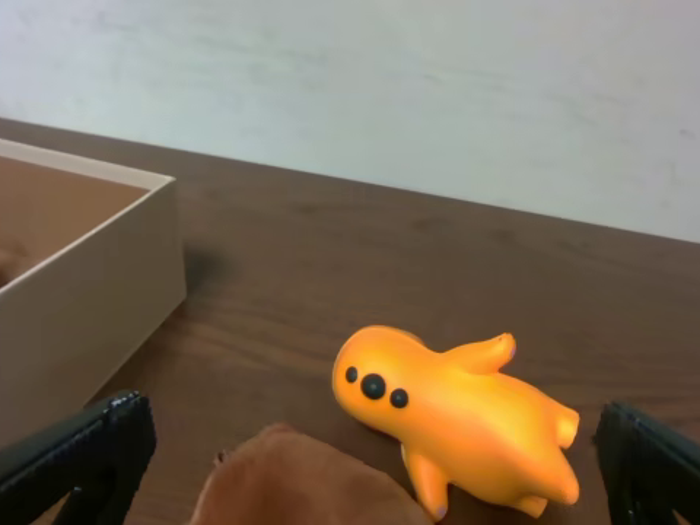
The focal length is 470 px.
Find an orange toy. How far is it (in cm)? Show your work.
Position in the image: (483, 430)
Edges: (365, 423), (578, 423)
Size in the image = 578 - 365 = 213 px
Real size ≈ 11.5 cm
Distance from the camera = focal length × real size / size in the image = 470 × 11.5 / 213 = 25.4 cm
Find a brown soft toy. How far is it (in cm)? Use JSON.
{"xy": [289, 481], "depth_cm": 19.3}
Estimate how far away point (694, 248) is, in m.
0.588
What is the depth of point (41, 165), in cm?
34.2
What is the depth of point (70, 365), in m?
0.264
